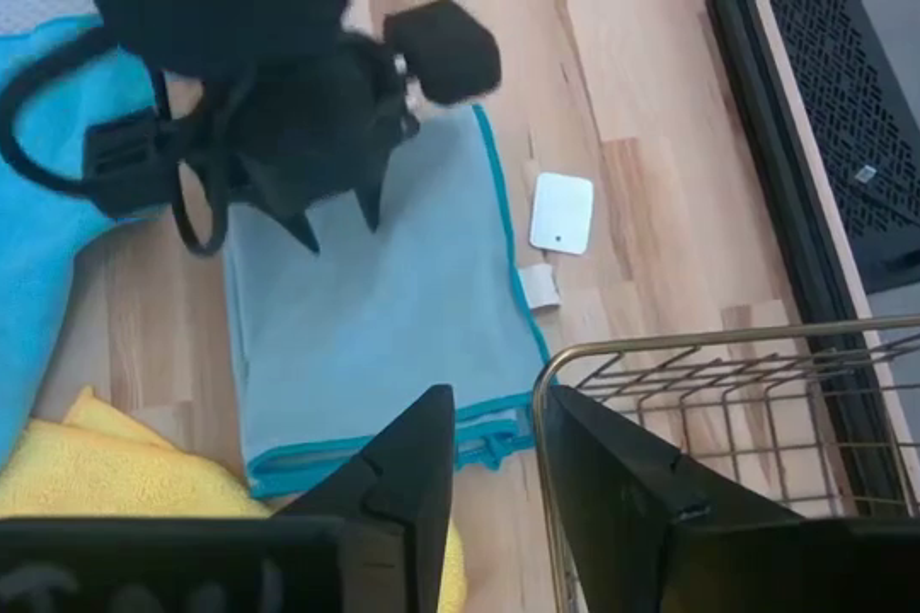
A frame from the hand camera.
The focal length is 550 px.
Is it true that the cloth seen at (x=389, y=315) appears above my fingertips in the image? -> Yes.
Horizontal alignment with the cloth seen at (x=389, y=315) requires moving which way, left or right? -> Left.
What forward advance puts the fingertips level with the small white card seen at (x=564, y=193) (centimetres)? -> About 24.8 centimetres.
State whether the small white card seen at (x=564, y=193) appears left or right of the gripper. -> Right.
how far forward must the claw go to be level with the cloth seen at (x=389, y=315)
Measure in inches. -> About 8.0 inches.
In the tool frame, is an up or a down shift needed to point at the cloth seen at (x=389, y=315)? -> Down.
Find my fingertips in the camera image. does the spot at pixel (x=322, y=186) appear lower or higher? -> Higher.
